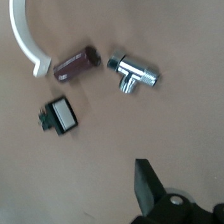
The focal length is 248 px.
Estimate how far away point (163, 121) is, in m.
0.29
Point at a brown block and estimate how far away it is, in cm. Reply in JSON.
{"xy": [76, 64], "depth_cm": 31.1}
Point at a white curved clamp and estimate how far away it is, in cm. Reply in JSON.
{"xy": [20, 6], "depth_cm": 36.3}
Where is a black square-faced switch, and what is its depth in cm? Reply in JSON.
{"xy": [58, 116], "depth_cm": 34.7}
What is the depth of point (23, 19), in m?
0.37
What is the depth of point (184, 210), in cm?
9.7
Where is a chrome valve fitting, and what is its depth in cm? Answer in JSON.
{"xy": [133, 71], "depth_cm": 27.7}
